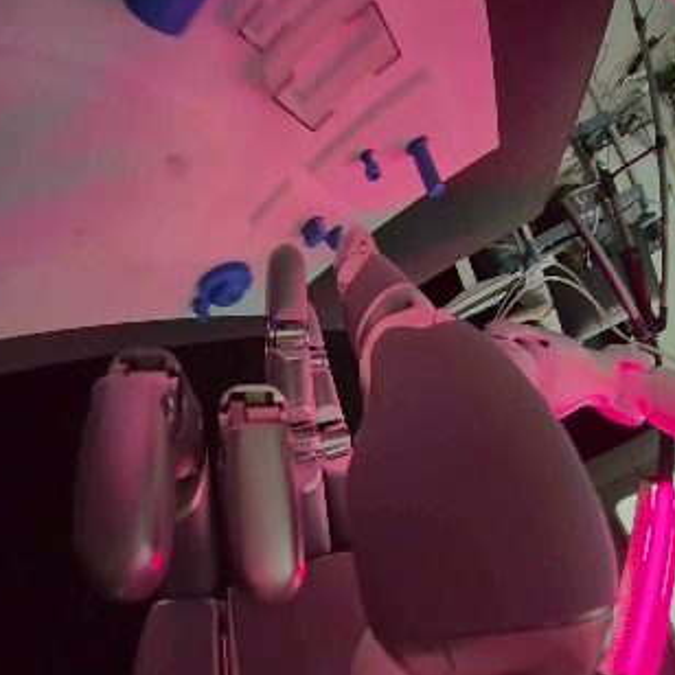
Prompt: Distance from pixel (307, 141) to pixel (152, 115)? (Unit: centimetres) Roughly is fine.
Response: 11 centimetres

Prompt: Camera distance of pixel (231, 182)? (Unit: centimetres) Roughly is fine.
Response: 21 centimetres

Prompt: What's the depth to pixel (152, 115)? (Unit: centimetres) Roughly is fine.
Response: 13 centimetres

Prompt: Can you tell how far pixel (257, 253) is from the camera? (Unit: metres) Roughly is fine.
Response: 0.31 metres

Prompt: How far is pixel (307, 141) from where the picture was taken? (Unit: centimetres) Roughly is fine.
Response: 20 centimetres

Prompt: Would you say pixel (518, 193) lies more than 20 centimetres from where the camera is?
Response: yep

